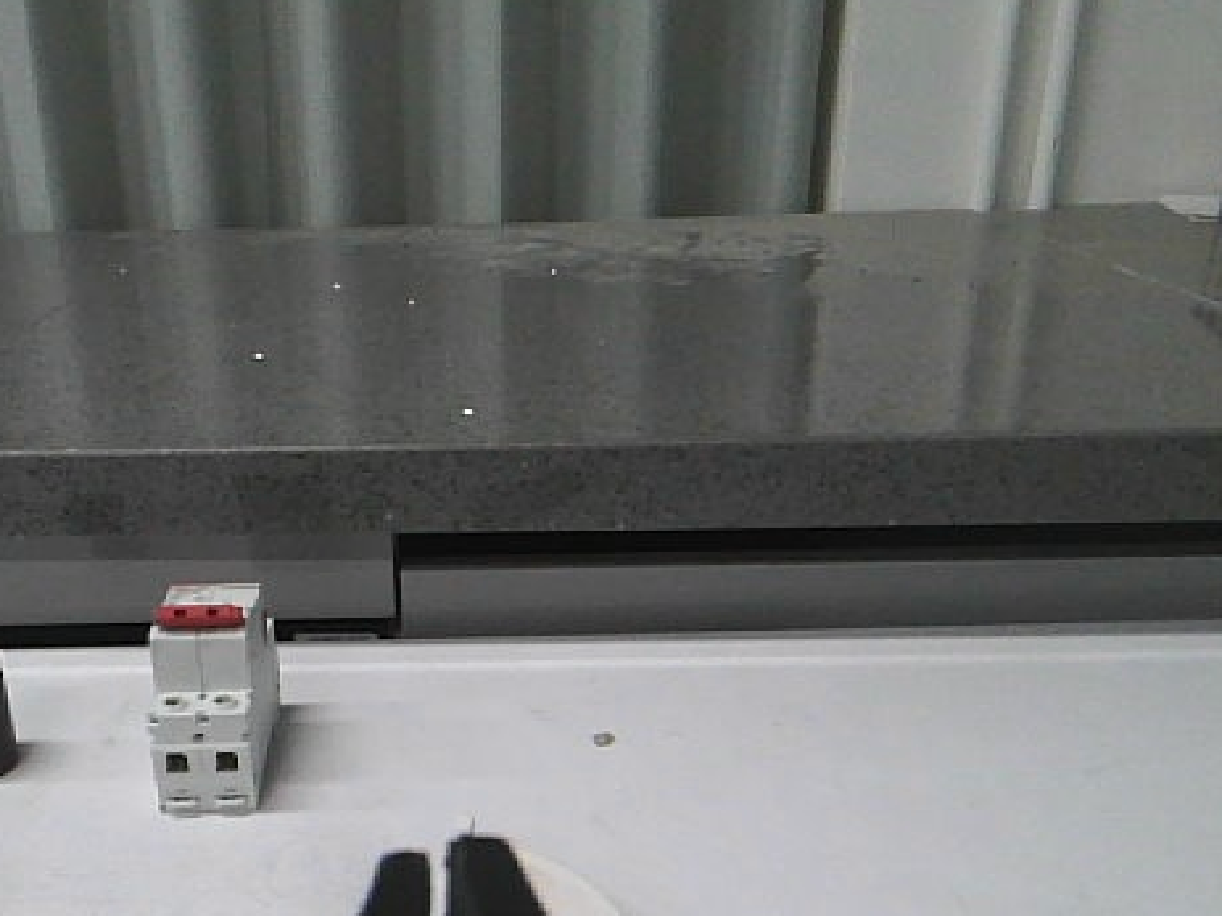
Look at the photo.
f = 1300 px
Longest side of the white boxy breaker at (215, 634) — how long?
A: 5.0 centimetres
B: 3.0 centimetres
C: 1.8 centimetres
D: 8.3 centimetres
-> D
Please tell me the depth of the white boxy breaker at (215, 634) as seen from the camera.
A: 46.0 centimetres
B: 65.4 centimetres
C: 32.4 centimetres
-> A
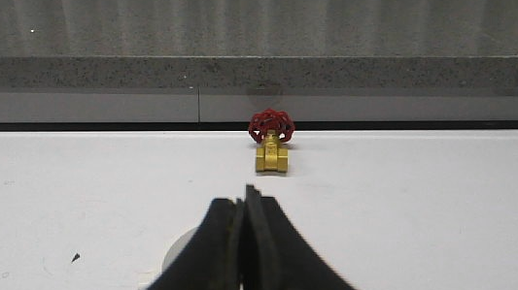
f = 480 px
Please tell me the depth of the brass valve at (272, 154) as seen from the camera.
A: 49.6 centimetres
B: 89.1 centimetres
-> A
